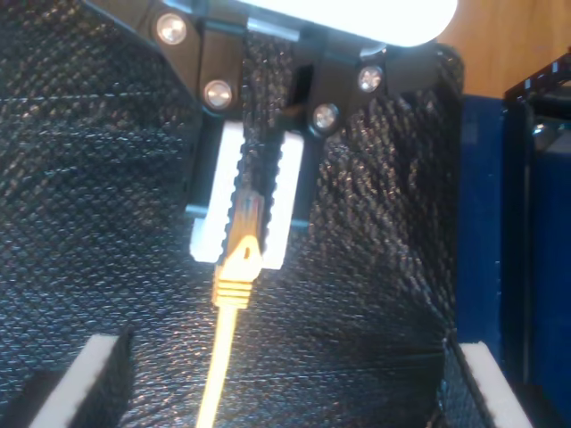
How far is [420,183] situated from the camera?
54.9cm

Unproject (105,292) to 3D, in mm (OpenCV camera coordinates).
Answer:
(-159, 69, 467)

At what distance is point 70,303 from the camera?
18.10 inches

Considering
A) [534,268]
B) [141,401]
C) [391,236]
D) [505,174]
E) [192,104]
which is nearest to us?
[141,401]

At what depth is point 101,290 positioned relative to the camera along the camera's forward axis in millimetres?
466

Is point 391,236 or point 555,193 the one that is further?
point 555,193

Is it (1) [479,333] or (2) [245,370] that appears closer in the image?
(2) [245,370]

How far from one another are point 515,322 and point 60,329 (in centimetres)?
44.8

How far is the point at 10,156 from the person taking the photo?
1.499 feet

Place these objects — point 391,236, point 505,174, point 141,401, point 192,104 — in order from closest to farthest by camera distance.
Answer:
1. point 141,401
2. point 192,104
3. point 391,236
4. point 505,174

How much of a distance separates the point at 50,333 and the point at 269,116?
26.8 centimetres

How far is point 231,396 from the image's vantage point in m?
0.48

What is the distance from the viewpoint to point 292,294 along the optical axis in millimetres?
508

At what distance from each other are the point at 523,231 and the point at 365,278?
0.636 ft

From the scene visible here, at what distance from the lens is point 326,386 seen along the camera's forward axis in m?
0.50

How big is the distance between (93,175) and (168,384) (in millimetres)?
192

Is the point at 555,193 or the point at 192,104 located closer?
the point at 192,104

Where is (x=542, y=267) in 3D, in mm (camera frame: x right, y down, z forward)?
(267, 59, 585)

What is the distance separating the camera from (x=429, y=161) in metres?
0.55

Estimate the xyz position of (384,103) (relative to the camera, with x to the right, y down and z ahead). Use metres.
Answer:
(0.092, -0.108, 0.542)

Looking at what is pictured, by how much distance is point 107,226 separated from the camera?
18.58 inches

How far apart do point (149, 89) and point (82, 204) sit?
0.382ft

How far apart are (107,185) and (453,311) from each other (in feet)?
1.16
